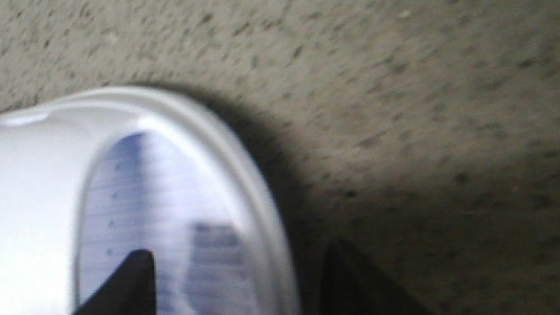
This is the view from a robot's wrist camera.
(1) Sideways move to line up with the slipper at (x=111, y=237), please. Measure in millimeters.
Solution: 36 left
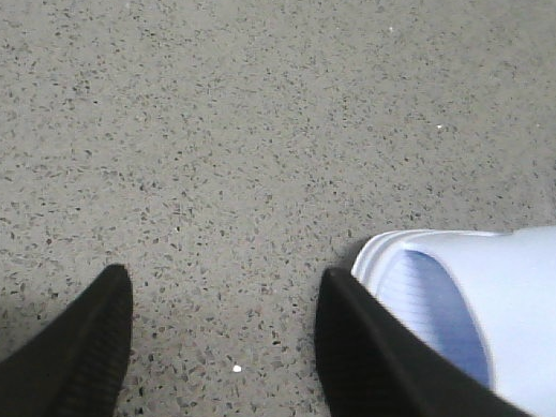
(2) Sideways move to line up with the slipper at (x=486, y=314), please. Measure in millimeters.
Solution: 104 right
